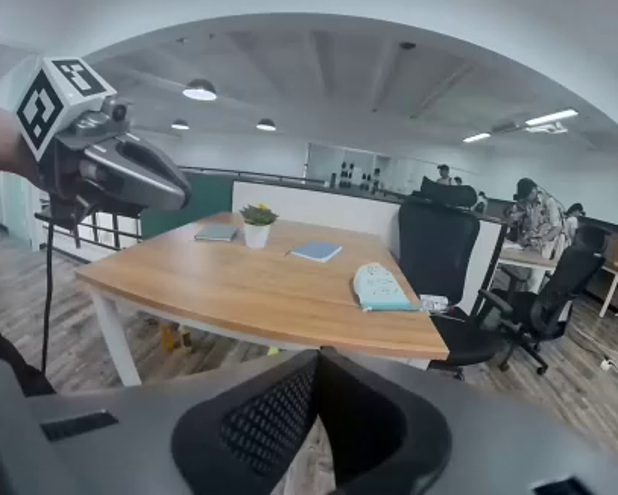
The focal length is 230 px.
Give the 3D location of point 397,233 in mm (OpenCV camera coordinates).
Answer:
(540, -86, 1343)

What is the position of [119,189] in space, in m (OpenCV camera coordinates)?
(-0.170, -0.050, 0.169)

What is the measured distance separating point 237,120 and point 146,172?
6494 millimetres

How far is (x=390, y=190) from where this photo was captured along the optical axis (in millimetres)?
6204

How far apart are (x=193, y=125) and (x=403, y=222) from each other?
6.36m

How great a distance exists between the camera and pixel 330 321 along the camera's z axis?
0.51 m

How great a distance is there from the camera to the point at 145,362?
114.5cm

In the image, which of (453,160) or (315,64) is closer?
(315,64)

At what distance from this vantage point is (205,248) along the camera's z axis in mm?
822

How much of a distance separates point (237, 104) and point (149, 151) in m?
6.40

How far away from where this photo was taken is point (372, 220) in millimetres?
1347

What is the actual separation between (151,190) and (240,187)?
130.4cm

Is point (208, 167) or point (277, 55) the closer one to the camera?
point (277, 55)

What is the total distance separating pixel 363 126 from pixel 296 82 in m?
2.09

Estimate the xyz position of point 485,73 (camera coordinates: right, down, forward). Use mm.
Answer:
(2779, -2752, 2473)

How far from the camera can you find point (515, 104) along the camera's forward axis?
2774 mm

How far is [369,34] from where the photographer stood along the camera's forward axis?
48.28 inches

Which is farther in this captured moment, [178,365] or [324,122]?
[324,122]

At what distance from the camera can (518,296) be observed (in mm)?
1332

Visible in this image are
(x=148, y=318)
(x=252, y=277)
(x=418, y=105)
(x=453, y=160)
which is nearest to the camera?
(x=252, y=277)

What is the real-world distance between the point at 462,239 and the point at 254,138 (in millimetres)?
5807

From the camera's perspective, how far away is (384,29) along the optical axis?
1.13 meters

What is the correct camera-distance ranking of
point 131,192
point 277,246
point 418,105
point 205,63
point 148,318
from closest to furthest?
point 131,192 → point 277,246 → point 148,318 → point 205,63 → point 418,105
